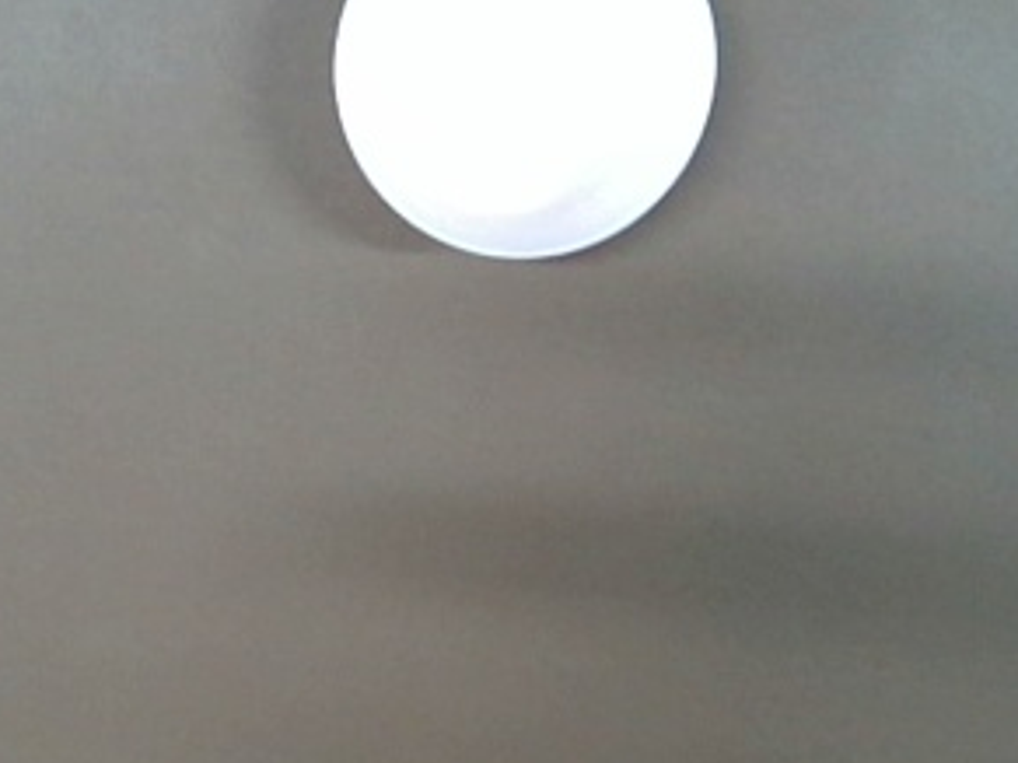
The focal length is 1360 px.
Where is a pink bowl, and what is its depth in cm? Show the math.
Location: (526, 64)
Edge pixels: (334, 64), (715, 64)
Span in pixels = 715 - 334 = 381 px
Real span ≈ 12.2 cm
Depth = focal length * real span / span in pixels = 1360 * 12.2 / 381 = 43.5 cm
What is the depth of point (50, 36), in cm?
46.8
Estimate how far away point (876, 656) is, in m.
0.502
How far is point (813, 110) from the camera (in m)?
0.468
